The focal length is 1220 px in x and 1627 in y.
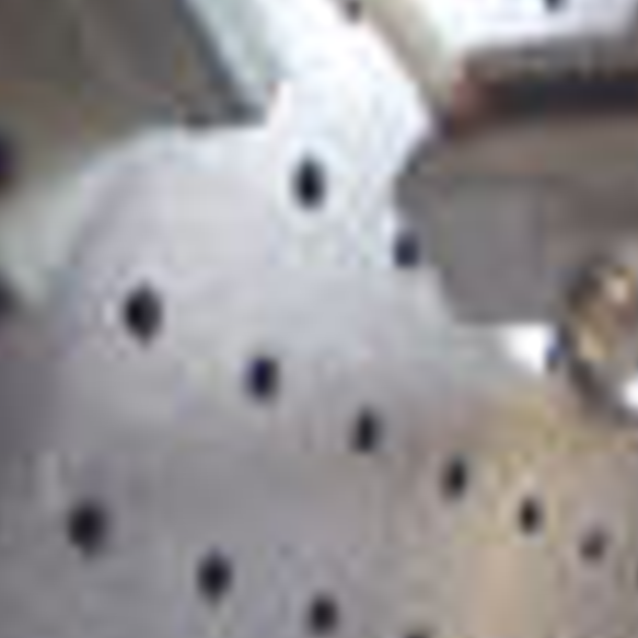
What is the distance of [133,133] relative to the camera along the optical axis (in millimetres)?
174

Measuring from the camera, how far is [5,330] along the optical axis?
0.546 ft

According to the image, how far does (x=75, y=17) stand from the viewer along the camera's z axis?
0.544ft

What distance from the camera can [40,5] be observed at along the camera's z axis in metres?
0.162

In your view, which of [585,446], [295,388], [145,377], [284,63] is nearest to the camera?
[284,63]

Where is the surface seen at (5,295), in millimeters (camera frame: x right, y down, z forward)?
(-43, -2, 166)

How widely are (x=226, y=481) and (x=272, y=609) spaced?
21mm

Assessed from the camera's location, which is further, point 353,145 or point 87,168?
point 353,145

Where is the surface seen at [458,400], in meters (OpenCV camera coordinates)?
(0.026, 0.012, 0.232)

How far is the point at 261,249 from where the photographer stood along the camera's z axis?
0.644 ft

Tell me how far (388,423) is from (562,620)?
69 mm

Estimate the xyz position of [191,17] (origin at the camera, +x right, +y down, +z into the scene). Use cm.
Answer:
(-1.6, -2.8, 15.1)

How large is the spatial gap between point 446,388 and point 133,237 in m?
0.074

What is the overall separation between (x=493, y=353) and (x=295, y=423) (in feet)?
0.167

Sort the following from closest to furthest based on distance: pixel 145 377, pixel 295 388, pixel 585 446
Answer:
1. pixel 145 377
2. pixel 295 388
3. pixel 585 446

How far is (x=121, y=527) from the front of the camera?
7.18 inches

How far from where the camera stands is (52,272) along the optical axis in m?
0.167

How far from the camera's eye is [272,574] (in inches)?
8.03

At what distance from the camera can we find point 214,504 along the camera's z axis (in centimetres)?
19.4

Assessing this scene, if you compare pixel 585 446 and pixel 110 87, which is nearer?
pixel 110 87

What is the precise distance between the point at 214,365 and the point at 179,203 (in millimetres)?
21

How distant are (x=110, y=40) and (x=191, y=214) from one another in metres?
0.028

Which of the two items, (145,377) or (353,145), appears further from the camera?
(353,145)
